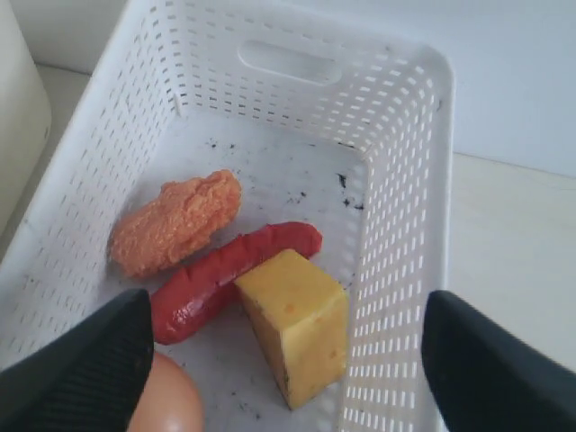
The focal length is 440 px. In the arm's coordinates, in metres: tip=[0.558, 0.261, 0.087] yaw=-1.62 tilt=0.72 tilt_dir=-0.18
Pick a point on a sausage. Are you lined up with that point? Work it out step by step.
Sausage: at (229, 271)
Going straight down, the gripper lands at: (269, 334)
Offset right in the image ≈ -0.017 m
Offset up in the image ≈ 0.030 m
Image right, in the arm's axes = (cos(yaw), sin(yaw)) = (cos(-1.62), sin(-1.62)) = (-0.049, -0.999)
Image up, in the arm's axes = (-sin(yaw), cos(yaw)) = (0.999, -0.049)
Move = offset right * image right + offset up * image up = -0.017 * (-0.049, -0.999) + 0.030 * (0.999, -0.049) = (0.031, 0.016) m
New position = tip + move = (0.558, 0.261) + (0.031, 0.016) = (0.589, 0.277) m
Length of the move = sqrt(0.031^2 + 0.016^2) = 0.035 m
Lined up (within 0.02 m)? 0.035 >= 0.02, so no
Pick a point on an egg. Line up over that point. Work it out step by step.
Egg: at (166, 400)
Going straight down, the gripper lands at: (269, 334)
Offset right in the image ≈ -0.038 m
Offset up in the image ≈ -0.024 m
Image right, in the arm's axes = (cos(yaw), sin(yaw)) = (cos(-1.62), sin(-1.62)) = (-0.049, -0.999)
Image up, in the arm's axes = (-sin(yaw), cos(yaw)) = (0.999, -0.049)
Move = offset right * image right + offset up * image up = -0.038 * (-0.049, -0.999) + (-0.024) * (0.999, -0.049) = (-0.022, 0.039) m
New position = tip + move = (0.558, 0.261) + (-0.022, 0.039) = (0.536, 0.300) m
Length of the move = sqrt((-0.022)^2 + 0.039^2) = 0.045 m
Already lined up (within 0.02 m)? 0.045 >= 0.02, so no
